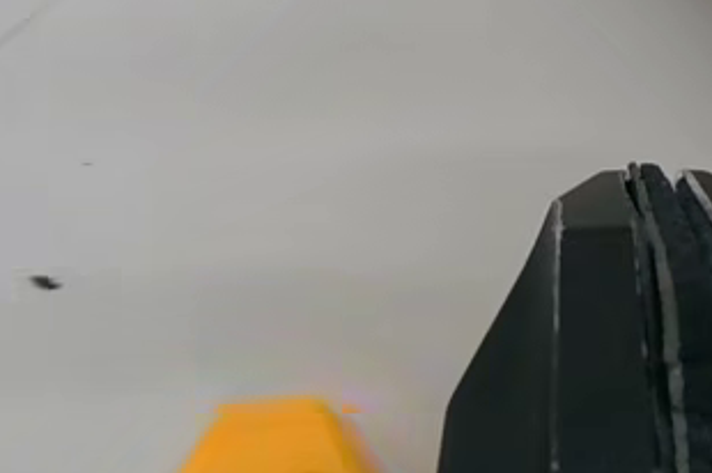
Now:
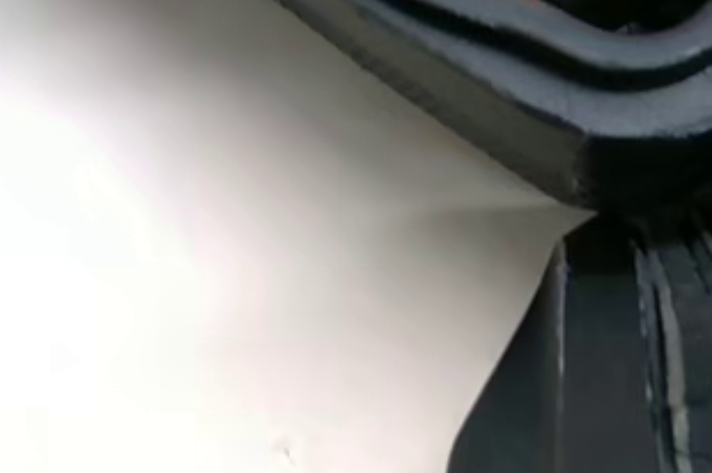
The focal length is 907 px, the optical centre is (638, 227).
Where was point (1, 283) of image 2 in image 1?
hidden
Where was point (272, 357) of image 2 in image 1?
out of view
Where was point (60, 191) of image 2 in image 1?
hidden
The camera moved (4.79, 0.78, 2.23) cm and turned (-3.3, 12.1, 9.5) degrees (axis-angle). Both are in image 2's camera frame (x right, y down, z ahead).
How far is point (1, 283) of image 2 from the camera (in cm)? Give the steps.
Same point in image 1: hidden, so can't triangulate
Estimated depth: about 10.3 cm
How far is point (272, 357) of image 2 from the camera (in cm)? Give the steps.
Same point in image 1: out of view, so can't triangulate
Estimated depth: about 9.8 cm
